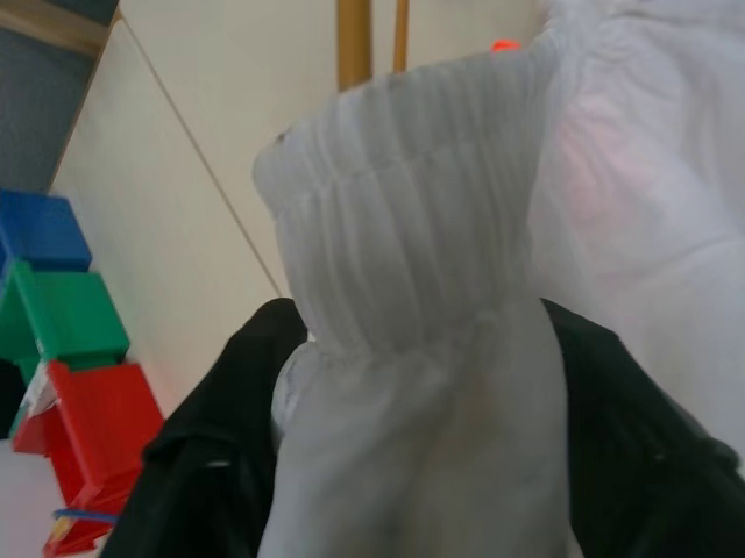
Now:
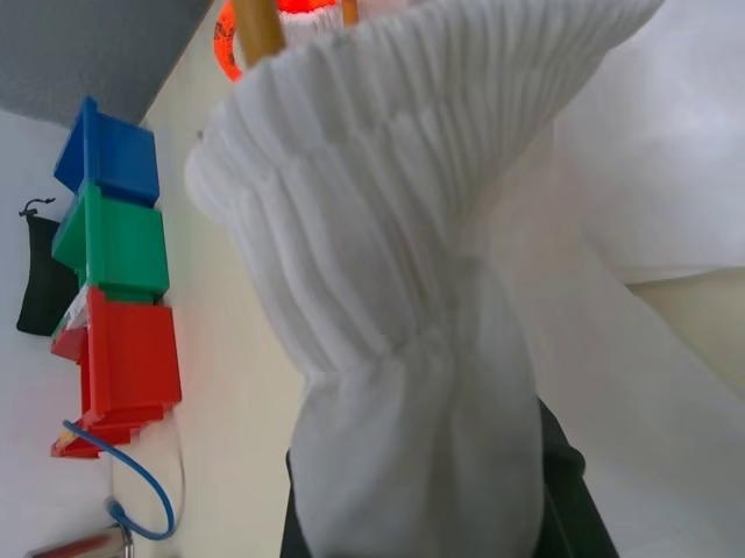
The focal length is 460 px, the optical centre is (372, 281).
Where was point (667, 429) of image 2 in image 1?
[650, 274]
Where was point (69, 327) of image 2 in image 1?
[31, 414]
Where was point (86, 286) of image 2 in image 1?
[43, 363]
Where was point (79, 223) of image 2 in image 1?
[13, 305]
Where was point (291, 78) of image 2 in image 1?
moved
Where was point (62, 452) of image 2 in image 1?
[57, 550]
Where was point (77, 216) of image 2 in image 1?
[8, 299]
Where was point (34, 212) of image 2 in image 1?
out of view
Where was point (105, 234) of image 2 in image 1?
[48, 307]
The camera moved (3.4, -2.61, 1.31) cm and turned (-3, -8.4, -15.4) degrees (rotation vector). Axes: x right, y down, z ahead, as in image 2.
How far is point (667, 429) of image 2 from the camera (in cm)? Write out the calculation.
Same point in image 1: (650, 274)
Lens distortion: small
Without the rotation = (650, 274) rotated by (3, 8.4, 15.4) degrees = (744, 340)
Disparity in y = 340 - 429 = -89 px
Pixels from centre = 340 - 281 = 59 px
Depth = (focal length * move down - pixels from centre * move ahead) / disparity = (460 * (-2.61) - 59 * 1.31) / (-89) = (-1200.6 - 77.29) / (-89) = -1277.89 / (-89) = 14.4 cm
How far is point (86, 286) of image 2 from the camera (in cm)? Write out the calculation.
Same point in image 1: (43, 363)
Lens distortion: small
Without the rotation = (43, 363) rotated by (3, 8.4, 15.4) degrees = (130, 259)
Disparity in x = 130 - 86 = 44 px
Pixels from centre = 130 - 372 = -242 px
Depth = (focal length * move right - pixels from centre * move ahead) / disparity = (460 * 3.4 - (-242) * 1.31) / 44 = (1564 - (-317.02)) / 44 = 1881.02 / 44 = 42.8 cm
